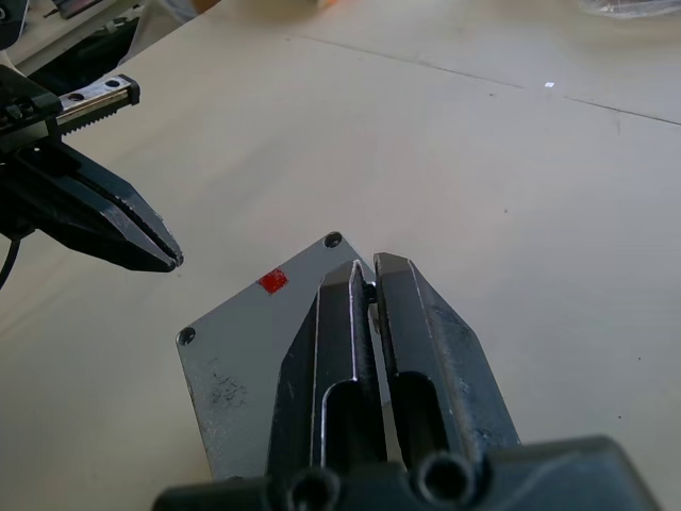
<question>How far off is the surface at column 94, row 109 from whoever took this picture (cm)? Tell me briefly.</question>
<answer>It's roughly 16.9 cm from the lens.</answer>
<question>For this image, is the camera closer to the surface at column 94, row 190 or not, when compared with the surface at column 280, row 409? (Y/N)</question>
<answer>N</answer>
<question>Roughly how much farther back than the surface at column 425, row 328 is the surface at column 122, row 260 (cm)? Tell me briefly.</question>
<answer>About 9.1 cm.</answer>
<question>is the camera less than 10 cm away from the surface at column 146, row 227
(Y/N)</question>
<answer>N</answer>
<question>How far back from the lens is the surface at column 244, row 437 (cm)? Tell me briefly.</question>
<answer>The surface at column 244, row 437 sits about 11.6 cm away.</answer>
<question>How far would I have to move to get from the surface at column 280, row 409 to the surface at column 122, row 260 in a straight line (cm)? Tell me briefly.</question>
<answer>Looks like 12.2 cm.</answer>
